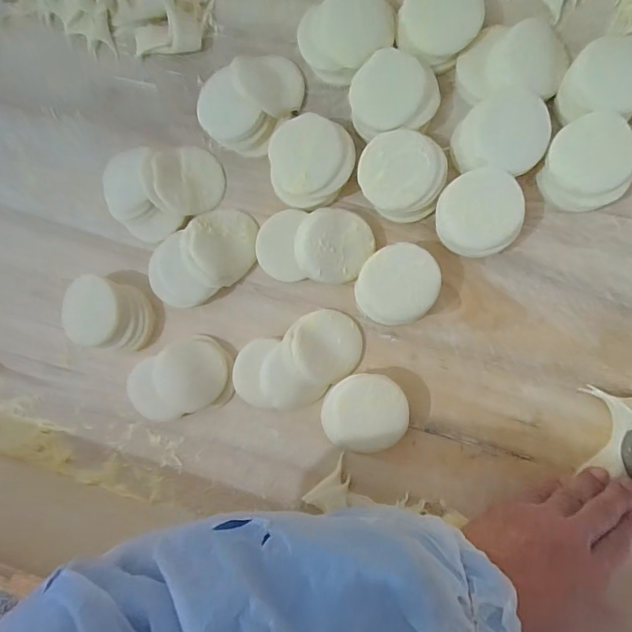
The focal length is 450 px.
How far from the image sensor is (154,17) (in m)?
0.373

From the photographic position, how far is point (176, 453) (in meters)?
0.399

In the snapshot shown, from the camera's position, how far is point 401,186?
341mm

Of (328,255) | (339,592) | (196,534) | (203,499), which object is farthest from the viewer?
(203,499)

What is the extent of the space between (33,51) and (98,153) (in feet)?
0.319

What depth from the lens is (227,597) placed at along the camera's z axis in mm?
201

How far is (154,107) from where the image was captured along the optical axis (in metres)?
0.391

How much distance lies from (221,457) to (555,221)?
0.340 metres

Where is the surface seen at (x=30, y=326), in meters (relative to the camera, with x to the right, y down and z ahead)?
(-0.262, 0.010, 0.415)

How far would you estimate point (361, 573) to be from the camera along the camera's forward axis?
221mm

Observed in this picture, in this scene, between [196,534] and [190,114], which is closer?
[196,534]

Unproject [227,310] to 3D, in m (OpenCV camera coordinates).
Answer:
(-0.076, -0.005, 0.389)

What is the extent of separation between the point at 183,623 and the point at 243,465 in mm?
204

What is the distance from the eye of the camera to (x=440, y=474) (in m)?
0.380

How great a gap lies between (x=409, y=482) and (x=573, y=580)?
0.443 ft

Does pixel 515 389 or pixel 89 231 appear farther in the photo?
pixel 89 231

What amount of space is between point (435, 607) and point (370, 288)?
0.214 metres

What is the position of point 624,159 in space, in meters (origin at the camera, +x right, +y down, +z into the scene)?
(0.226, -0.115, 0.332)

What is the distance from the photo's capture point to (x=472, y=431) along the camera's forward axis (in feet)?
1.235

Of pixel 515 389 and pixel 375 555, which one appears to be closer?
pixel 375 555

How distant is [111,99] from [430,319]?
332mm

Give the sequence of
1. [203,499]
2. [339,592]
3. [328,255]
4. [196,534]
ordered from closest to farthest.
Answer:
[339,592]
[196,534]
[328,255]
[203,499]

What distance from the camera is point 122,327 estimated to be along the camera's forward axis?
1.225 feet
